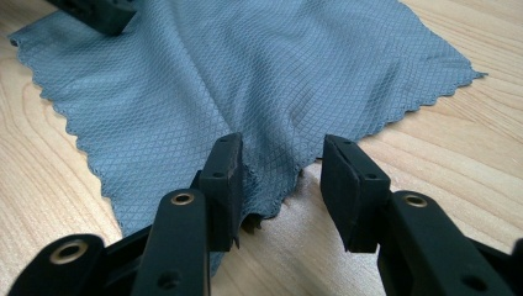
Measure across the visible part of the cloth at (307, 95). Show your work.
Physical size ≈ 21.2 cm
Edge pixels: (67, 126), (481, 74)
Size in pixels = √((481 - 67)² + (126 - 74)²) = 417 px
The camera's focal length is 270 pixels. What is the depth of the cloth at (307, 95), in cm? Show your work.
Depth = focal length × physical size / size in pixels = 270 × 21.2 / 417 = 13.7 cm
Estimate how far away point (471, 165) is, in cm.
11.8
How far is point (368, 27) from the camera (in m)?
0.158
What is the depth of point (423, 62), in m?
0.145
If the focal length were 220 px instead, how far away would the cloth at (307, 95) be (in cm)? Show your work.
Depth = focal length × physical size / size in pixels = 220 × 21.2 / 417 = 11.2 cm
